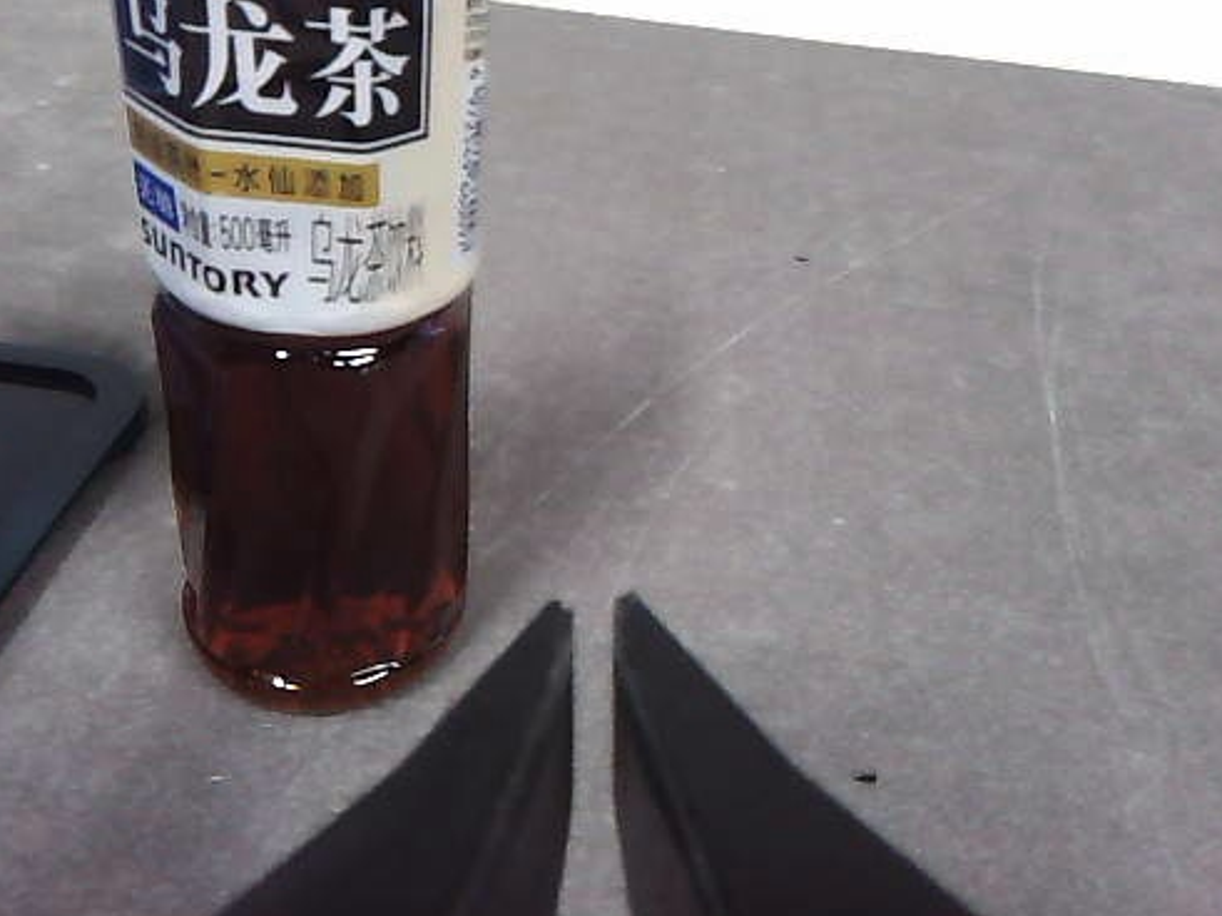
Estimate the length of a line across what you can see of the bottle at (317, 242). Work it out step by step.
Real size ≈ 5.6 cm
Edges: (143, 242), (474, 242)
Size in the image = 474 - 143 = 331 px
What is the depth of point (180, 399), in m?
0.207
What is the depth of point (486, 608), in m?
0.273
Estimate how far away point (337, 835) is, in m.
0.077
